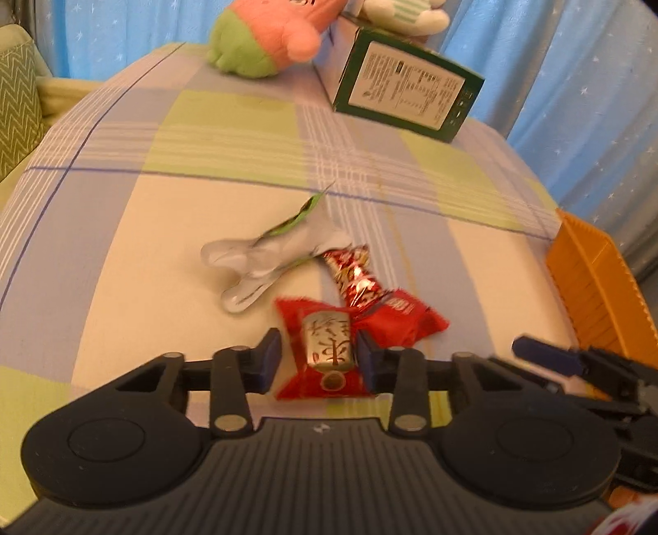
[request] Point 91,371 — depth? Measure in mm.
[reply] 126 millimeters.
[request] Please tell me whether point 420,311 or point 164,136 is farther from the camera.
[reply] Point 164,136.
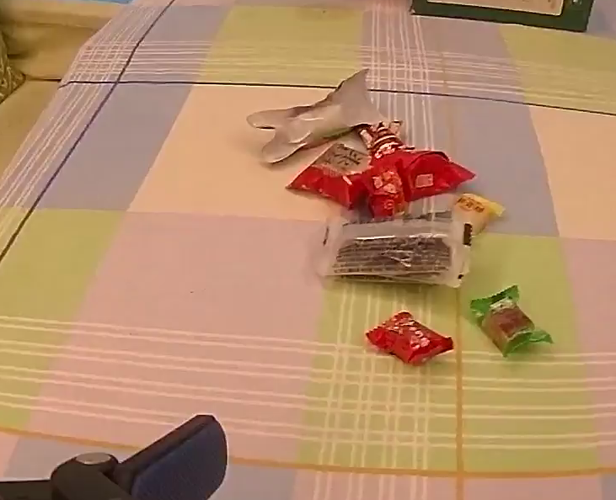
[request] Point 402,382 — depth? Measure in mm.
[reply] 321 millimeters.
[request] Please tell me whether point 5,124 or point 418,244 is farther from the camera.
[reply] Point 5,124.
